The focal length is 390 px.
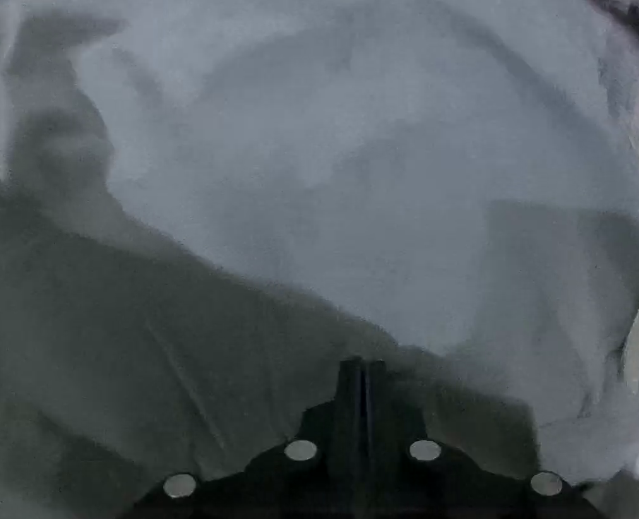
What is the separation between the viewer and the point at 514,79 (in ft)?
0.578

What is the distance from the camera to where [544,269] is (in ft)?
0.522

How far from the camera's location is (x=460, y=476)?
7.0 centimetres

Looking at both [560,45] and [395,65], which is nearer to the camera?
[395,65]

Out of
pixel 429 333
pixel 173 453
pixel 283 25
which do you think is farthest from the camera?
pixel 283 25

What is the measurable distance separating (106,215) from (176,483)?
9.3 centimetres

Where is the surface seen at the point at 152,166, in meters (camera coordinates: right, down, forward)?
(-0.060, -0.033, 0.128)

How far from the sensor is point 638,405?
15.5 cm

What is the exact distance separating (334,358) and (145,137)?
4.16 inches

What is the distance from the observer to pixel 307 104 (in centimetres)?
15.0

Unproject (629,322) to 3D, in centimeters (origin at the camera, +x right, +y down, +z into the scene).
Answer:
(17.9, 3.6, 17.0)

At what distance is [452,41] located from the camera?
0.179m

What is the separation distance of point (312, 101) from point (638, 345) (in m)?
0.222

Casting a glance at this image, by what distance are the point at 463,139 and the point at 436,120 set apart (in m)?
0.016

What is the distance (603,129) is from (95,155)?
251 millimetres

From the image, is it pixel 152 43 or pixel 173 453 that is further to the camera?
pixel 152 43

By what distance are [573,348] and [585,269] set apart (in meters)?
0.044

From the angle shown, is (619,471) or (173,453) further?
(619,471)

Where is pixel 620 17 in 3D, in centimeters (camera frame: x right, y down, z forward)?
(45.8, -39.4, 38.1)

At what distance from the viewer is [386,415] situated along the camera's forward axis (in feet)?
0.322

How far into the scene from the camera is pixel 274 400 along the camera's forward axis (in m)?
0.121

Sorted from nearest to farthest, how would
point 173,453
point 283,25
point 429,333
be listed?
1. point 173,453
2. point 429,333
3. point 283,25

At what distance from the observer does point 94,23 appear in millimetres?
141
